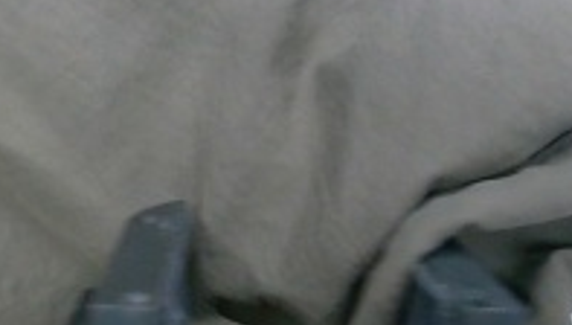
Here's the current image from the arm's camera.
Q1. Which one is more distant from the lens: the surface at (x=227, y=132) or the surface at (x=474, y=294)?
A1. surface at (x=227, y=132)

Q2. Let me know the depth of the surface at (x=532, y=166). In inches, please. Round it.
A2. 4

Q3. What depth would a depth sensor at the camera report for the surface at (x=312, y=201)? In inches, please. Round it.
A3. 4

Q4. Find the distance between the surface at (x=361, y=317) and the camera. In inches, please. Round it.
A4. 4

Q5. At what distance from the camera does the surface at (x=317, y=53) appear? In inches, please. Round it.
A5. 4

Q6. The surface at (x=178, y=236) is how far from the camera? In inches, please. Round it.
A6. 4

